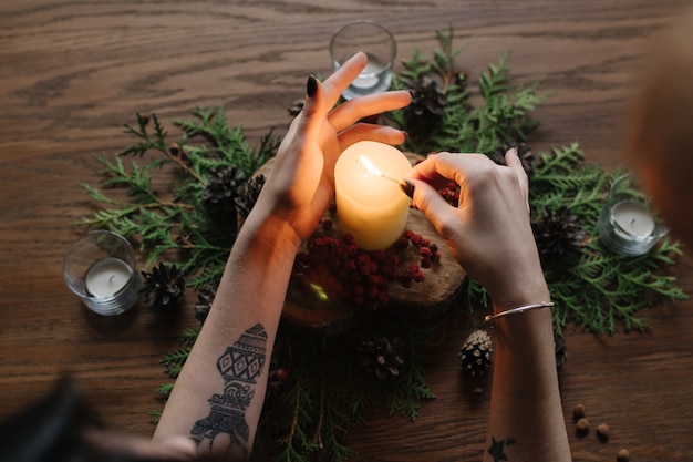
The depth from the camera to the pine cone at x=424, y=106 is 95.0 centimetres.
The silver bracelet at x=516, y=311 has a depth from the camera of 77.6 centimetres.
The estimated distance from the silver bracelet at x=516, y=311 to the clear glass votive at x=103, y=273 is 40.6 centimetres.
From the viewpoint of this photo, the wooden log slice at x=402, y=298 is 86.3 centimetres away.
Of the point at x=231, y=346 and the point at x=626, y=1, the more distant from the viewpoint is the point at x=626, y=1.
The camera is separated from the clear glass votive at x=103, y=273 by 92.0 centimetres.
